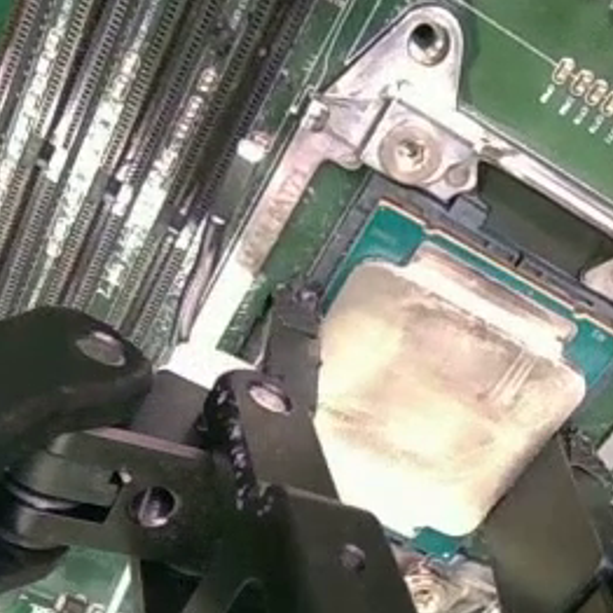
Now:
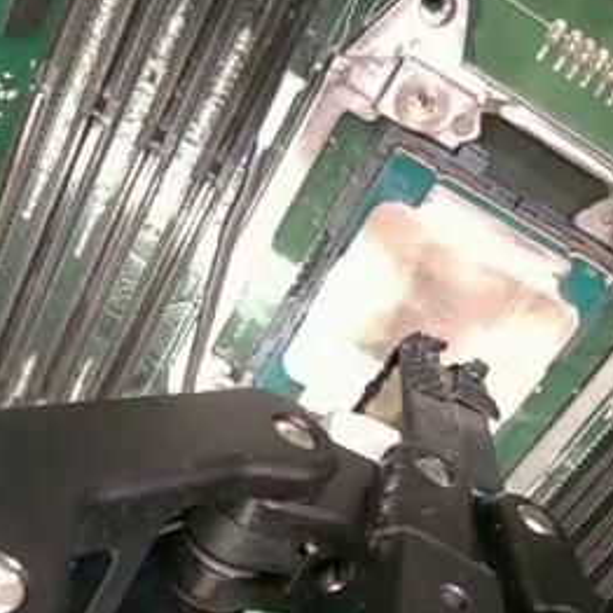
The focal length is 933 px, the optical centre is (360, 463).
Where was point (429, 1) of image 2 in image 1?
[419, 36]
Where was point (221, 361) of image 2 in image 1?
hidden
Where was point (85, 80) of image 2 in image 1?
[29, 125]
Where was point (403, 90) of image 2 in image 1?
[389, 137]
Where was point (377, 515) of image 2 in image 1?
moved
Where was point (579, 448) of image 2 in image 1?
hidden
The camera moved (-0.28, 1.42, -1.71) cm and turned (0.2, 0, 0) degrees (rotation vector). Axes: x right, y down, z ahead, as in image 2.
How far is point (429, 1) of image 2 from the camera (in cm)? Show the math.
Match in image 1: (419, 36)
Lens distortion: small
Corrected for the turn = (419, 36) rotated by (-0.2, 0, 0) degrees = (419, 40)
Disparity in y = 40 − 1 = 39 px
Pixels from centre = 40 − 463 = -423 px
Depth = (focal length × move down − pixels from centre × move ahead) ÷ disparity = (933 × 1.42 − (-423) × (-1.71)) ÷ 39 = (1324.86 − 723.33) ÷ 39 = 601.53 ÷ 39 = 15.4 cm
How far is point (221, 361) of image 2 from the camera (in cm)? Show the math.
Match in image 1: hidden, so can't triangulate
Depth by eye ≈ 17.7 cm
